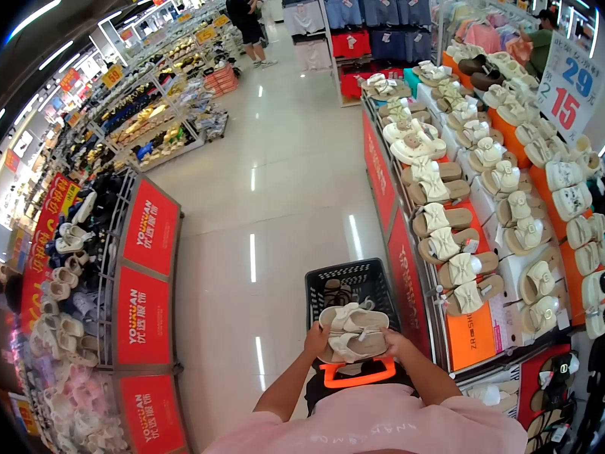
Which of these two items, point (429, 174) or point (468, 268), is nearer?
point (468, 268)

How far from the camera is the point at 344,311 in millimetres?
694

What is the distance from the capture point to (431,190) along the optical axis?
2.277 ft

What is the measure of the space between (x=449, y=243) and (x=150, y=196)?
2.082m

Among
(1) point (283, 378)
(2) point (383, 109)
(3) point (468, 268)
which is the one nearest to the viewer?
(1) point (283, 378)

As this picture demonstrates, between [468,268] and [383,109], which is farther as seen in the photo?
[383,109]

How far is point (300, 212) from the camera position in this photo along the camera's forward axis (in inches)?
86.60

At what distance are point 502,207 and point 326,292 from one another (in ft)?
3.186

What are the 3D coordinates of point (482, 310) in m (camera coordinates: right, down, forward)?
(0.604, 0.284, 0.570)

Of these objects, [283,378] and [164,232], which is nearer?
[283,378]

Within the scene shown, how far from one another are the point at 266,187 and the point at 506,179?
6.379 feet

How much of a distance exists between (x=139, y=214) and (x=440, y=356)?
2035 mm

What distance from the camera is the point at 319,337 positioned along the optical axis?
0.661 m

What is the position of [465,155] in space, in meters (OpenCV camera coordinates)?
(0.610, -0.271, 0.686)

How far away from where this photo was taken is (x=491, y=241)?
620mm

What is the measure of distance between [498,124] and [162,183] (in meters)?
3.066

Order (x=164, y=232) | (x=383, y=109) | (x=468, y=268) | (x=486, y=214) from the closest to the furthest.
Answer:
(x=468, y=268), (x=486, y=214), (x=383, y=109), (x=164, y=232)

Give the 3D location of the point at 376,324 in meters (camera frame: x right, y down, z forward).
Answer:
(0.239, 0.319, 0.685)

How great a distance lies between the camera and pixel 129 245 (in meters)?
1.343

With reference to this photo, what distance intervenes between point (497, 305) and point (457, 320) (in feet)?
0.601

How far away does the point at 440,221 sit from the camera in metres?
0.650

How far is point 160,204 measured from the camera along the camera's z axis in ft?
5.854

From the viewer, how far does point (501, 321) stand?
1.739 feet
